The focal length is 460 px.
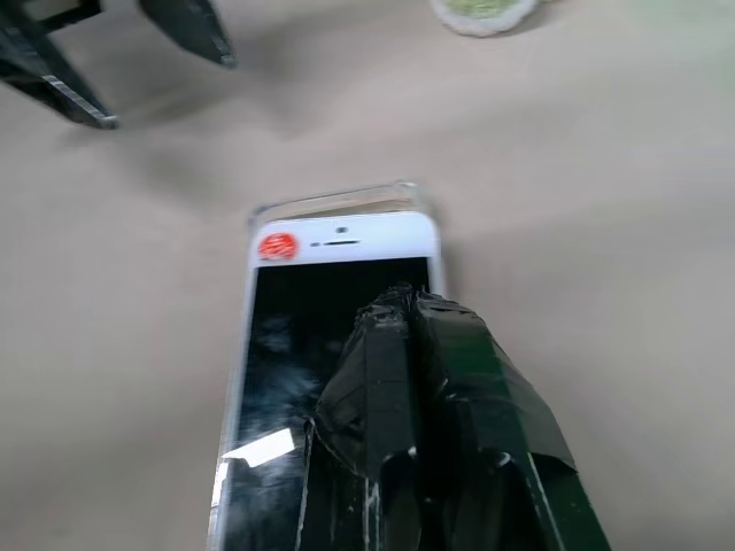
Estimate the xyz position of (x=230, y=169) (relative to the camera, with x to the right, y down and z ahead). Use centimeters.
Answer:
(-4.9, -3.9, 16.7)

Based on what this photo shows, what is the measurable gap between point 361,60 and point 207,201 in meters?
0.09

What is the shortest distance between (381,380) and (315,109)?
0.460 feet

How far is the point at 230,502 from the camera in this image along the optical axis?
0.362 ft

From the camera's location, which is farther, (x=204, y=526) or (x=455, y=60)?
(x=455, y=60)

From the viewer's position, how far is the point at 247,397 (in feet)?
0.40

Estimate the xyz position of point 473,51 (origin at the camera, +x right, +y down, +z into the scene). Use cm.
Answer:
(4.6, -9.1, 18.4)

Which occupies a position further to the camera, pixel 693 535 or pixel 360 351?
pixel 693 535

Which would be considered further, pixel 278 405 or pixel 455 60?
pixel 455 60

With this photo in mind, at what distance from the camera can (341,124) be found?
0.17 metres

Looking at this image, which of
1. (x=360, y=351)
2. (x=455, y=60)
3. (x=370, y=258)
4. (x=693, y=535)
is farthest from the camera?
(x=455, y=60)

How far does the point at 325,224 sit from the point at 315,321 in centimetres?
3.2

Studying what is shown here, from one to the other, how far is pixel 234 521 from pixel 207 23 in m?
0.15

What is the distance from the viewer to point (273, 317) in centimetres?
13.1

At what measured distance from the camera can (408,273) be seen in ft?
0.42

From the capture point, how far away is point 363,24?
7.86 inches

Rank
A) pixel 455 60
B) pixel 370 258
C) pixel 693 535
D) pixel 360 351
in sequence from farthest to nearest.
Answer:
pixel 455 60 → pixel 370 258 → pixel 693 535 → pixel 360 351

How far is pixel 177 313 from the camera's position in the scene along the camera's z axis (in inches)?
5.59

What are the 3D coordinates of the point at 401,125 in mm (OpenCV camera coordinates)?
(15, -55, 168)

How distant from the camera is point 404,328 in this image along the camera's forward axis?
2.98 inches

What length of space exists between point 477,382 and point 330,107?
0.468 feet

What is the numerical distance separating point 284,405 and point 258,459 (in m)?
0.01

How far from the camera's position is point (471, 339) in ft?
0.23
